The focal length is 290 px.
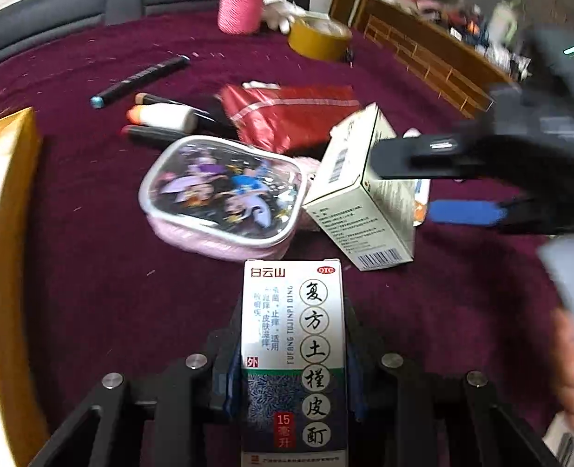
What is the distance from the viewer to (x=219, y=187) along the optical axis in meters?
0.171

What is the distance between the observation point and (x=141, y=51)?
0.335 metres

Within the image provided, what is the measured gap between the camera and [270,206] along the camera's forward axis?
171mm

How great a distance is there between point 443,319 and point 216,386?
18.1cm

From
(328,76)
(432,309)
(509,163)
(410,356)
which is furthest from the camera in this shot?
(328,76)

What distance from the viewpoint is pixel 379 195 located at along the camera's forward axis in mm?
160

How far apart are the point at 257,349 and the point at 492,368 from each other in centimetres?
20.2

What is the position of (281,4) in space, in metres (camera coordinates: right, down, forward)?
(-0.015, -0.455, 0.437)

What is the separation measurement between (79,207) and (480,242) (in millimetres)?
363

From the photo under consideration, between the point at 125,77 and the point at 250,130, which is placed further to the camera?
the point at 125,77

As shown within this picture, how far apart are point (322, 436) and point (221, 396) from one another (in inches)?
1.56

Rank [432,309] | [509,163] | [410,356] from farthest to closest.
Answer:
1. [432,309]
2. [410,356]
3. [509,163]

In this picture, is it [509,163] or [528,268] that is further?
[528,268]

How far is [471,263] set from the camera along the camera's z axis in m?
0.223

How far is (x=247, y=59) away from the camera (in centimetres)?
36.0

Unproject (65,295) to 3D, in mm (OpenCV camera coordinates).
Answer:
(-143, 40, 141)

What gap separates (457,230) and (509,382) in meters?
0.154

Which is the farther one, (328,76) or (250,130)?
(328,76)

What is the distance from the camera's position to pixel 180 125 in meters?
0.226

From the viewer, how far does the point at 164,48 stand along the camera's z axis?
34.8 centimetres

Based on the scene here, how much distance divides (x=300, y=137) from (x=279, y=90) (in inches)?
2.04

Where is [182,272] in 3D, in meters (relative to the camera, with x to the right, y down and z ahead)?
(-0.065, 0.024, 0.170)

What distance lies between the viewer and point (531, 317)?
200 mm
